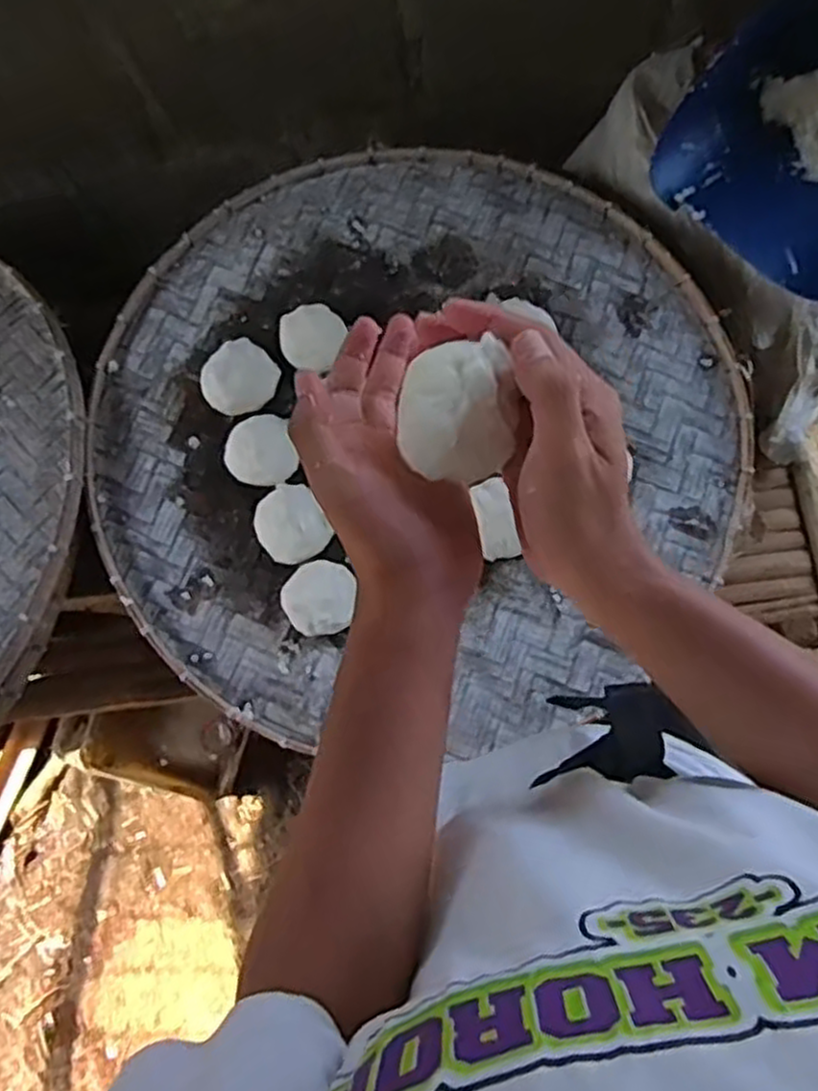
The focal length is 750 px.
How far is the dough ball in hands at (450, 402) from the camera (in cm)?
36.5
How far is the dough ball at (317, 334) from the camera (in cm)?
87.1
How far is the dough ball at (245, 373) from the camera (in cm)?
85.5
